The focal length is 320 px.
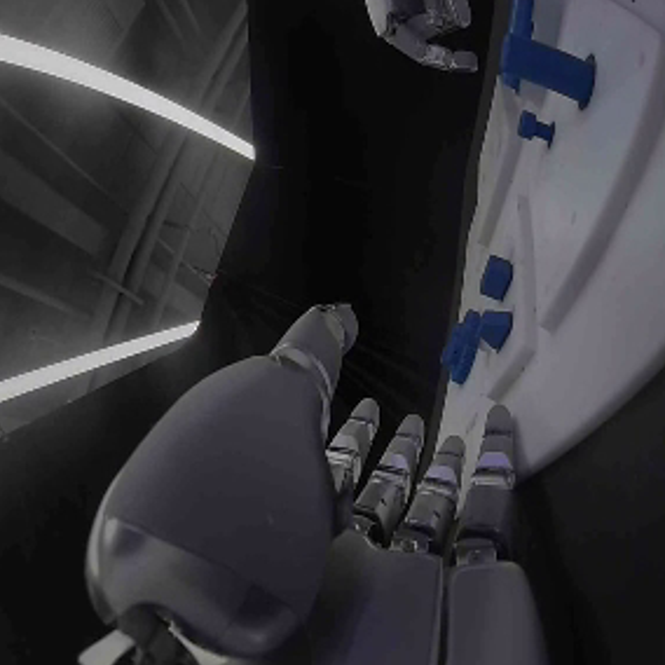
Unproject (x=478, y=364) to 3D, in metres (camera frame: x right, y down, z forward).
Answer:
(0.122, 0.021, 0.255)

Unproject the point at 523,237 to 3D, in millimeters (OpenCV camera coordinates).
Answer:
(126, -48, 190)

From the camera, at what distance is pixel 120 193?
2235mm

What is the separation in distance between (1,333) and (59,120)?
1.276 metres

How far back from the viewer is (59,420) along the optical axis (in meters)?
0.795

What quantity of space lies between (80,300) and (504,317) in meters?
2.871

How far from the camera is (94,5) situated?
4.484ft

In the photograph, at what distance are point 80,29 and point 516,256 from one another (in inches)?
106.02

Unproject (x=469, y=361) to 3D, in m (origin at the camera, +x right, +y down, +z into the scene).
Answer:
(0.123, 0.020, 0.275)

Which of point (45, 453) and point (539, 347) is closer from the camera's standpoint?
point (539, 347)

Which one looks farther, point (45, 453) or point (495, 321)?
point (45, 453)

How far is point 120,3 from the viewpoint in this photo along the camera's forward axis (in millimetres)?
1557

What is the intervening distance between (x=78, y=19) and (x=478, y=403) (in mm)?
2715

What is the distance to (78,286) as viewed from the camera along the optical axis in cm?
202.2

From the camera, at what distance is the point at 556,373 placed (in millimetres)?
127

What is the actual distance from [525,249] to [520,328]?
52 mm

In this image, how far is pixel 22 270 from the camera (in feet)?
4.826

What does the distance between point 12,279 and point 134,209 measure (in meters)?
1.185

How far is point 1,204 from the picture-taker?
1.204 meters

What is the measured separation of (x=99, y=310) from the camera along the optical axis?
222.7 centimetres
